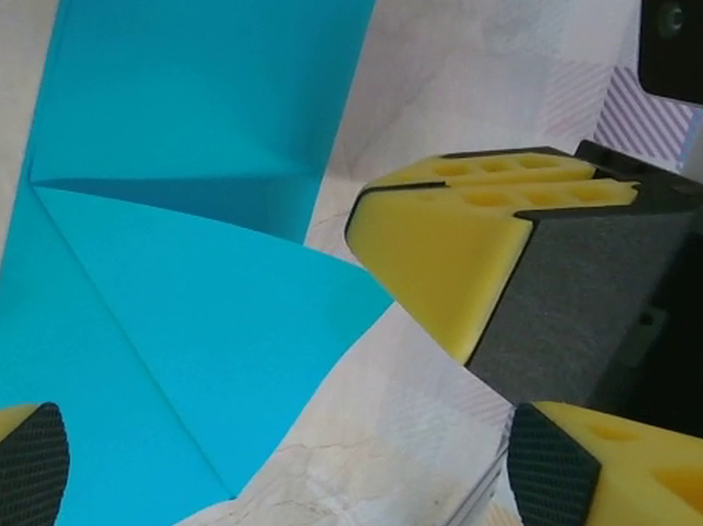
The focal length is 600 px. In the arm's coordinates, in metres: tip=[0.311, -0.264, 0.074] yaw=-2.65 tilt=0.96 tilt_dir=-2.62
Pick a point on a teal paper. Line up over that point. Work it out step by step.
Teal paper: at (165, 309)
Where the gripper would land: (63, 318)
Offset right in the image ≈ 0.026 m
Offset up in the image ≈ -0.013 m
Image right, in the arm's axes = (cos(yaw), sin(yaw)) = (cos(-2.65), sin(-2.65)) = (-0.882, -0.472)
Image up, in the arm's axes = (-sin(yaw), cos(yaw)) = (0.472, -0.882)
Move = offset right × image right + offset up × image up = 0.026 × (-0.882, -0.472) + (-0.013) × (0.472, -0.882) = (-0.029, -0.001) m
New position = tip + move = (0.311, -0.264) + (-0.029, -0.001) = (0.282, -0.265) m
Distance to move = √((-0.029)² + (-0.001)²) = 0.029 m
Lined up before moving (within 0.02 m)? 0.029 ≥ 0.02, so no
